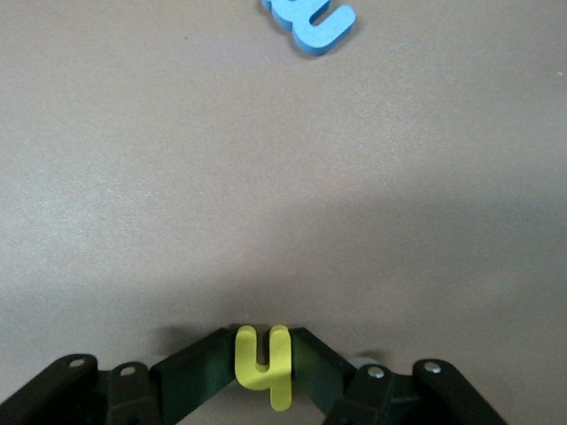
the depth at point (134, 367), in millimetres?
109 millimetres
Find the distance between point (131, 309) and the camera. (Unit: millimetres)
145 millimetres
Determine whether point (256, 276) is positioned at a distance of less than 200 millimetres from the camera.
Yes
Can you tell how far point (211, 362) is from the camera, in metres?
0.122 metres
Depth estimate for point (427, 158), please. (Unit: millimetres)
147 millimetres
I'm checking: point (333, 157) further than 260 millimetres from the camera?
No
